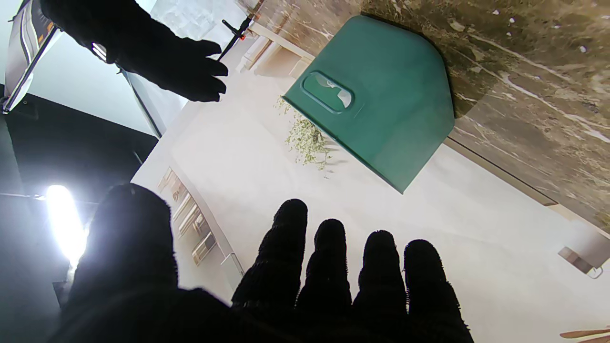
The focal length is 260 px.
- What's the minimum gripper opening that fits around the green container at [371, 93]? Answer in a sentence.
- The span of the green container at [371, 93] from edge to edge is 14.1 centimetres.
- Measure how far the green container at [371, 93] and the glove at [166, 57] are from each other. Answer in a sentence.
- From the green container at [371, 93] to the glove at [166, 57] it is 22.7 centimetres.
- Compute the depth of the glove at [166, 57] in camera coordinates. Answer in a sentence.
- Seen from the camera, the glove at [166, 57] lies at a depth of 28.3 centimetres.
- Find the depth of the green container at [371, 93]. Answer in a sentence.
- Seen from the camera, the green container at [371, 93] lies at a depth of 27.5 centimetres.
